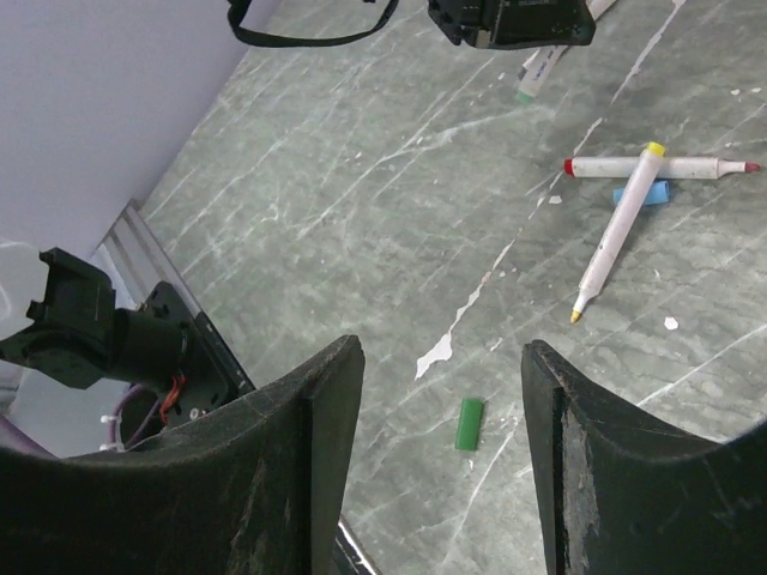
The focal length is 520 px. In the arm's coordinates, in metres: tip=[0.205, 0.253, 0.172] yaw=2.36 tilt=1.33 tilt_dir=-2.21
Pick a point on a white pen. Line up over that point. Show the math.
White pen: pixel (652, 156)
Spot straight below the gripper: (607, 428)
Error right in the image ≈ 0.049 m
Error up in the image ≈ 0.142 m
Image right, in the arm's axes = (cos(yaw), sin(yaw)) = (cos(2.36), sin(2.36)) = (-0.710, 0.704)
Image up, in the arm's axes = (-sin(yaw), cos(yaw)) = (-0.704, -0.710)
Move = error right · image right + error up · image up = 0.049 · (-0.710, 0.704) + 0.142 · (-0.704, -0.710) = (-0.135, -0.066) m
Target = tip + move = (0.205, 0.253) + (-0.135, -0.066) = (0.070, 0.187) m
Length of the move = √((-0.135)² + (-0.066)²) = 0.150 m
Lined up to begin with (within 0.02 m)? 0.150 ≥ 0.02, so no
